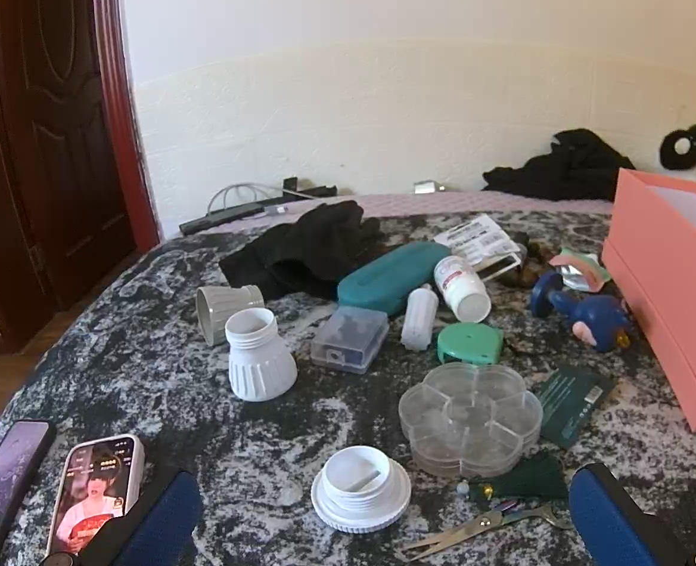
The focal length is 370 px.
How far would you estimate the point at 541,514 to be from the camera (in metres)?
0.19

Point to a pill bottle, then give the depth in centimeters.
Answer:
(462,288), 37.7 centimeters

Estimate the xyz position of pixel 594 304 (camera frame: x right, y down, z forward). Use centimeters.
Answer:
(22.4, 1.4, 30.4)

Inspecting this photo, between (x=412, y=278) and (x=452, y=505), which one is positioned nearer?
(x=452, y=505)

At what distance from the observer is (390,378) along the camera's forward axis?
0.33 metres

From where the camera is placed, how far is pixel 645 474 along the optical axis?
0.19m

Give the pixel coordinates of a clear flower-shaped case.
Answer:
[471,416]

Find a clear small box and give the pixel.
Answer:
[350,339]

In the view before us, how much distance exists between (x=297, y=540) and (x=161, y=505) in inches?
6.84

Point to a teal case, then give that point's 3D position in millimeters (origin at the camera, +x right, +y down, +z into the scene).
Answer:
(394, 276), at (49, -7, 417)

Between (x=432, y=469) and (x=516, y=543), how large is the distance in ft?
0.26

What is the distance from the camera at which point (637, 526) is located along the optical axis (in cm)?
5.4

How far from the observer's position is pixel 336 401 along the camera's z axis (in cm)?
31.7

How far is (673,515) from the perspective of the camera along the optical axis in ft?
0.52

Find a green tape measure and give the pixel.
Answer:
[469, 345]

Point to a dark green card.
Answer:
[572, 404]

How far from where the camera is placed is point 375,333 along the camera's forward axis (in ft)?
1.16

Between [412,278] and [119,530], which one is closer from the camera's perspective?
[119,530]

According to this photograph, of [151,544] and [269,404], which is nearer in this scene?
[151,544]

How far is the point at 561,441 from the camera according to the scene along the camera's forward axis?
0.23 meters

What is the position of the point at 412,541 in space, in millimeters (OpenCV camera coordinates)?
(37, 156, 197)

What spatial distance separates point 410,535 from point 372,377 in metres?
0.15
